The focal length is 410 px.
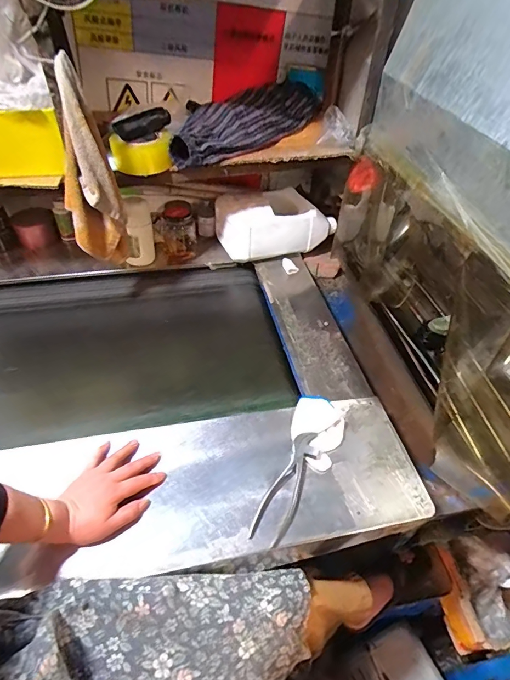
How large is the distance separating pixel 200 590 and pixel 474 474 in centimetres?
50.2

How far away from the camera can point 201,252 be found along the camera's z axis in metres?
1.090

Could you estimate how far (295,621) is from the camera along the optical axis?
0.538 metres

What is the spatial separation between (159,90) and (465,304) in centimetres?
81.5

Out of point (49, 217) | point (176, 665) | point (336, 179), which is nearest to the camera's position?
point (176, 665)

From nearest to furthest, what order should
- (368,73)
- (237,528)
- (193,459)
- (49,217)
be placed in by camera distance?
(237,528) < (193,459) < (368,73) < (49,217)

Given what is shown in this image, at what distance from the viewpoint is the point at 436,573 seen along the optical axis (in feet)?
2.960

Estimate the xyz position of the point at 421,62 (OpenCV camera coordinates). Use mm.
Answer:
(284, -472, 695)

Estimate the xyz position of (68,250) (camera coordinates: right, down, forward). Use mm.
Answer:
(-486, -233, 1066)

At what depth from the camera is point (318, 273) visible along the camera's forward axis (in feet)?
3.680

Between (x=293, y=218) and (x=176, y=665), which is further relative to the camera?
(x=293, y=218)

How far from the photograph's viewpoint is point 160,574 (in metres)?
0.523

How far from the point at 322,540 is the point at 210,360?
0.390 metres

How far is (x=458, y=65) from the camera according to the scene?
0.628 metres

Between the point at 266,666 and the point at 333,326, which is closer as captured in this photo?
the point at 266,666

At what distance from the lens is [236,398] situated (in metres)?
0.765

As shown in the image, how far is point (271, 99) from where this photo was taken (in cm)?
93.3

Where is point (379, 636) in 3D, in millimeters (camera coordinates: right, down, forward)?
(305, 729, 1002)

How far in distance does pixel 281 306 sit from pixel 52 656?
2.376 ft

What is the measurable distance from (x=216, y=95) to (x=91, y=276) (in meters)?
0.543

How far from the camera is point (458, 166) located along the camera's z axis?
0.628 meters

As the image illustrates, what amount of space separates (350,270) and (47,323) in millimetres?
766

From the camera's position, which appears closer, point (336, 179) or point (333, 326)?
point (333, 326)
